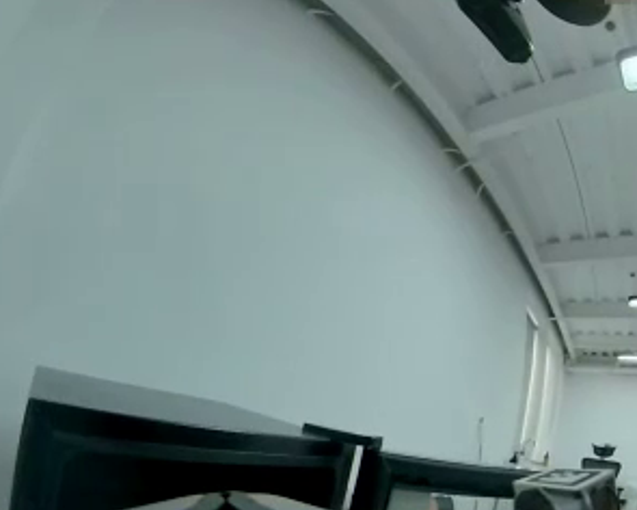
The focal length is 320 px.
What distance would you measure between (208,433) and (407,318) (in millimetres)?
1314

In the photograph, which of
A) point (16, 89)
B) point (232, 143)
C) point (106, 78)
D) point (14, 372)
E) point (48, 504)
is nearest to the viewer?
point (48, 504)

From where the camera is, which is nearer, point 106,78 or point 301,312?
point 106,78

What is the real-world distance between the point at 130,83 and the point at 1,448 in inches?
37.54

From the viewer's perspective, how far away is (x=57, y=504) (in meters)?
0.136

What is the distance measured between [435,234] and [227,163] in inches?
48.29

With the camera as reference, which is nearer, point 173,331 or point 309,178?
point 173,331

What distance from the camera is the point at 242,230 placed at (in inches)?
36.24

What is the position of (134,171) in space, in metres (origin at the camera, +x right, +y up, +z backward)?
(-0.434, 0.225, -0.730)

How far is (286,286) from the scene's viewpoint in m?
0.990

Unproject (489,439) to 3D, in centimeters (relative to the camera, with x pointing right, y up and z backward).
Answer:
(131.0, -123.9, -210.3)

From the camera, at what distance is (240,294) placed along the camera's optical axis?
2.851ft

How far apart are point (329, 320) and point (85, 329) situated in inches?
29.71

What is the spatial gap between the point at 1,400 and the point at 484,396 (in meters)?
2.525

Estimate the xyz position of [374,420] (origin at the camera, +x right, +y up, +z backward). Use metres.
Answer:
(0.244, -0.625, -1.185)

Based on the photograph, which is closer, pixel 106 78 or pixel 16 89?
pixel 16 89

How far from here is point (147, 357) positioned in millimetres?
645

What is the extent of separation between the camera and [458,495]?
1.136ft

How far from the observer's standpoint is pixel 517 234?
2.771 meters

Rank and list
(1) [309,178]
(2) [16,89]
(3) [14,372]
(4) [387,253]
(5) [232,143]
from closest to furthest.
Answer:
(3) [14,372]
(2) [16,89]
(5) [232,143]
(1) [309,178]
(4) [387,253]

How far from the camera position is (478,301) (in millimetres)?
2120

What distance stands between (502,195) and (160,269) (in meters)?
2.462

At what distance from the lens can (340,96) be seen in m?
1.436
